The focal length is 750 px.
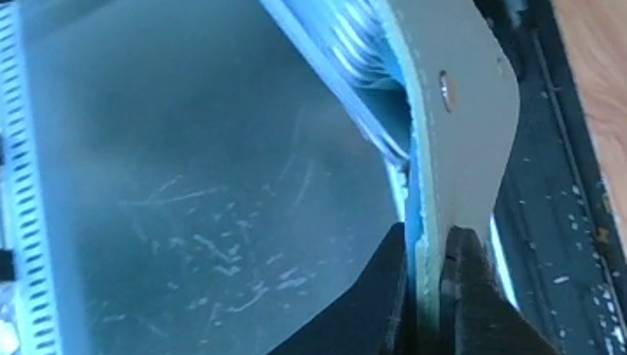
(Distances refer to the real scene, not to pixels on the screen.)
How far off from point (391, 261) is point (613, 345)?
39.2 cm

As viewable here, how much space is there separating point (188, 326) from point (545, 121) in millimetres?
326

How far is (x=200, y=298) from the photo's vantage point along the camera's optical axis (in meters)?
0.629

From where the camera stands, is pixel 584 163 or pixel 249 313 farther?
pixel 249 313

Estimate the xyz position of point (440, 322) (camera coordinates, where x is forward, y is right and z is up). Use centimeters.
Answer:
(9.9, 1.7, -1.9)

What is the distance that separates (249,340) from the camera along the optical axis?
599 mm

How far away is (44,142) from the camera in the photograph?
2.425 ft

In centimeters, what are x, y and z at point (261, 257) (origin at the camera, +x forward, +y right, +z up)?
(60.2, -3.6, -6.1)

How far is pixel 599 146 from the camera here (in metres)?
0.473

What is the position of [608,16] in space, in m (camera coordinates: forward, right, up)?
(0.477, 0.198, 0.109)

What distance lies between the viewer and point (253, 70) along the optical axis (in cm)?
62.7

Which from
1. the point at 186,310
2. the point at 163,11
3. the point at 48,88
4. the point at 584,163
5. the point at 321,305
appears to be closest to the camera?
the point at 584,163

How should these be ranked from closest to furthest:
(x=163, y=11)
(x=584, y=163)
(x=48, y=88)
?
(x=584, y=163) < (x=163, y=11) < (x=48, y=88)

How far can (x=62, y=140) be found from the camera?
72.8cm

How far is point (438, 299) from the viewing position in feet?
0.343

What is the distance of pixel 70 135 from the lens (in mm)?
723

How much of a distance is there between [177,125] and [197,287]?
5.36 inches

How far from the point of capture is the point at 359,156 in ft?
1.861

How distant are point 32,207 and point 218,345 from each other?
0.238 meters

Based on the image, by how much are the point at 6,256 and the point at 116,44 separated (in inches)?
8.41

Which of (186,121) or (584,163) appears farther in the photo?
(186,121)

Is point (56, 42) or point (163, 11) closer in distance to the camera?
point (163, 11)

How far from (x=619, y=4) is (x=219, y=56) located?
1.074 ft
